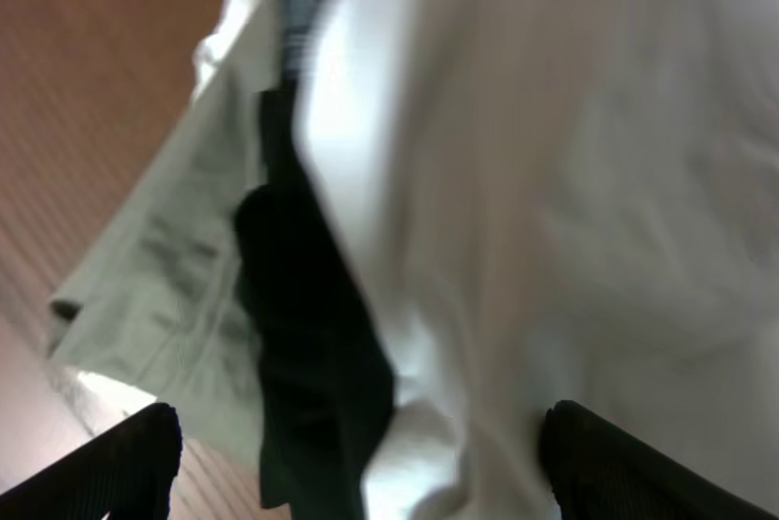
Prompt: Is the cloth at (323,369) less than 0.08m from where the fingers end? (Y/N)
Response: Y

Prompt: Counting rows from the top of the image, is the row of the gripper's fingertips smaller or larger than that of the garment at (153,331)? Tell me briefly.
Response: The row number is larger for the gripper's fingertips.

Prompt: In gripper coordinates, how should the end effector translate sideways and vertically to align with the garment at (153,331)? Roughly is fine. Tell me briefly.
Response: You'd move 0.07m to the left and 0.02m down.

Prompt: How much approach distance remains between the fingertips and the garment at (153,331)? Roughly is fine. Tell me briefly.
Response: Approx. 0.06m.

